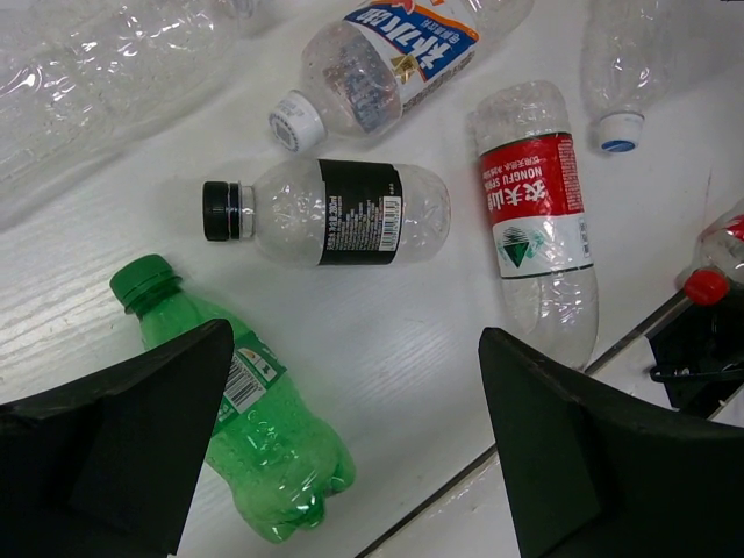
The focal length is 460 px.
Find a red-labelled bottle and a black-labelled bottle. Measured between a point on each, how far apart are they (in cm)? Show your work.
Red-labelled bottle: pixel (535, 222), depth ≈ 29.6 cm
Black-labelled bottle: pixel (338, 212), depth ≈ 23.3 cm
Offset in the image plane ≈ 12.3 cm
Depth offset = 29.6 - 23.3 = 6.3 cm
Straight-line distance = sqrt(offset in the image plane^2 + depth offset^2) = sqrt(12.3^2 + 6.3^2) = 13.8 cm
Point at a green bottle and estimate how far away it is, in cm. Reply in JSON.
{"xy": [262, 431], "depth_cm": 21.3}
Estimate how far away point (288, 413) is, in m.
0.224
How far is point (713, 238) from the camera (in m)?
0.429
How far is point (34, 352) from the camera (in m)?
0.227
